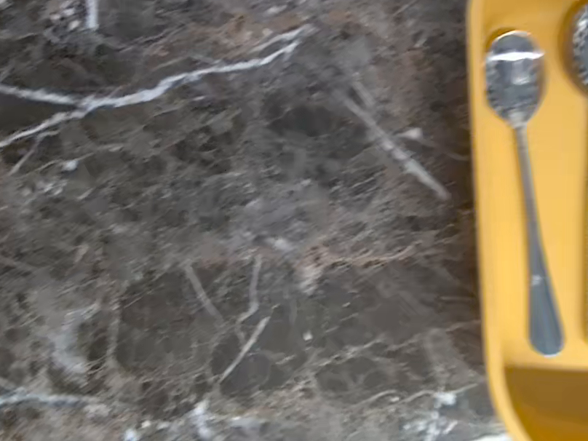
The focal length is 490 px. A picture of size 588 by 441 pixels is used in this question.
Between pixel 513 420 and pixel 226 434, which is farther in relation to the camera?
pixel 226 434

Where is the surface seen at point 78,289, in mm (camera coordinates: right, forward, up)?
(-130, 317, -39)

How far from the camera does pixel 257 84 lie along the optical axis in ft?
1.024

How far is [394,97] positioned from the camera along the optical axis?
0.290 meters

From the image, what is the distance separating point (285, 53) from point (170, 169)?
100mm

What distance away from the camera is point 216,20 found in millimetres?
326

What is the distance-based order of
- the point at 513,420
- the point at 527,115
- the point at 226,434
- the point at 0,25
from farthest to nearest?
the point at 0,25 → the point at 226,434 → the point at 527,115 → the point at 513,420

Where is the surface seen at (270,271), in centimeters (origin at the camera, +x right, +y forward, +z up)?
(-1.3, 29.1, -2.7)

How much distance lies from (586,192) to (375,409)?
160 millimetres

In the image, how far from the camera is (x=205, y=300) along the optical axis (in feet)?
0.975

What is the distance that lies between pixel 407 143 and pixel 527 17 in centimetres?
9.7

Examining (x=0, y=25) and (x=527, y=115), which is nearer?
(x=527, y=115)

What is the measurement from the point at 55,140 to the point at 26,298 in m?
0.096

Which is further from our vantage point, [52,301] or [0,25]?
[0,25]

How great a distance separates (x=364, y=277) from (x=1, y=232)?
236 millimetres

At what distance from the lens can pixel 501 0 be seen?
249 mm

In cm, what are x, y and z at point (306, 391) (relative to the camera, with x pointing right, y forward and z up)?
(0.8, 27.6, -8.8)

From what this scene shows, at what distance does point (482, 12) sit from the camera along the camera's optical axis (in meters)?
0.219

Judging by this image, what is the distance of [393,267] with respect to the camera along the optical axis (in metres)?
0.275

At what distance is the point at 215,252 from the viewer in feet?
0.987

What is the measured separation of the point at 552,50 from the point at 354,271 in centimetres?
16.5

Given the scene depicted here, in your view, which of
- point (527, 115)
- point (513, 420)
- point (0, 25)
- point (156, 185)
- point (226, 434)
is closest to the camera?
point (513, 420)

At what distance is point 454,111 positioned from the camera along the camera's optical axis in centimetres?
28.0
